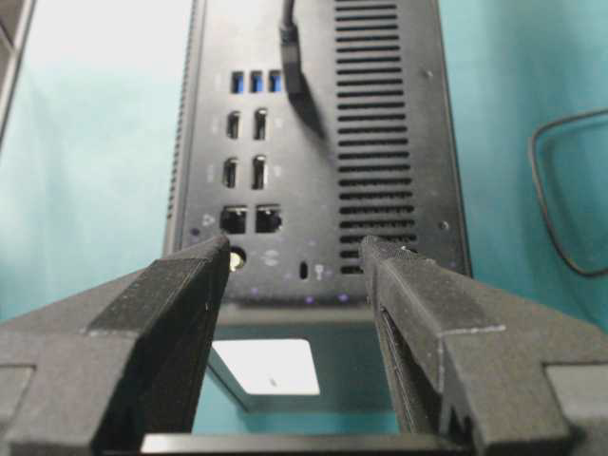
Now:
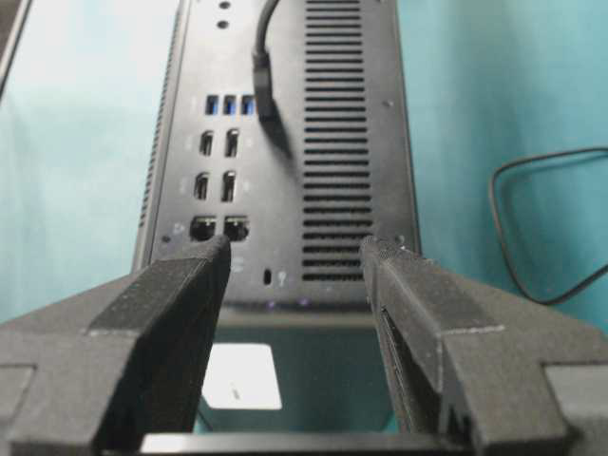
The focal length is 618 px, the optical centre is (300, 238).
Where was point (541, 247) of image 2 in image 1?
[588, 213]
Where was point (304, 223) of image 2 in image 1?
[341, 211]
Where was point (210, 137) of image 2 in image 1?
[237, 118]
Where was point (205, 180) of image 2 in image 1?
[234, 165]
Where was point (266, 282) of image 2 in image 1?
[303, 276]
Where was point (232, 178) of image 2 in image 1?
[262, 162]
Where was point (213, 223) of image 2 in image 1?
[244, 213]
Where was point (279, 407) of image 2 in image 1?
[317, 393]
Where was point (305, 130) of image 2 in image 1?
[338, 107]
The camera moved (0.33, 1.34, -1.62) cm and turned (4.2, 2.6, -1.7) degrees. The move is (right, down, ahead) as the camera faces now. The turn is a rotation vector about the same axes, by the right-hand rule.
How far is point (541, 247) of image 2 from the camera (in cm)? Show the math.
In image 1: (588, 213)
Lens distortion: small
Corrected for the turn = (588, 213) rotated by (-4.2, -2.6, 1.7) degrees = (555, 266)
Parallax in y = 266 − 247 = 19 px
Pixels from centre = 266 − 238 = 28 px
Depth = (focal length × move down − pixels from centre × move ahead) ÷ parallax = (618 × 1.34 − 28 × (-1.62)) ÷ 19 = (828.12 − (-45.36)) ÷ 19 = 873.48 ÷ 19 = 46.0 cm
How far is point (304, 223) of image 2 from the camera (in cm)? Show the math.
In image 1: (341, 211)
Lens distortion: small
Corrected for the turn = (341, 211) rotated by (-4.2, -2.6, 1.7) degrees = (313, 257)
Parallax in y = 257 − 223 = 34 px
Pixels from centre = 257 − 238 = 19 px
Depth = (focal length × move down − pixels from centre × move ahead) ÷ parallax = (618 × 1.34 − 19 × (-1.62)) ÷ 34 = (828.12 − (-30.78)) ÷ 34 = 858.9 ÷ 34 = 25.3 cm
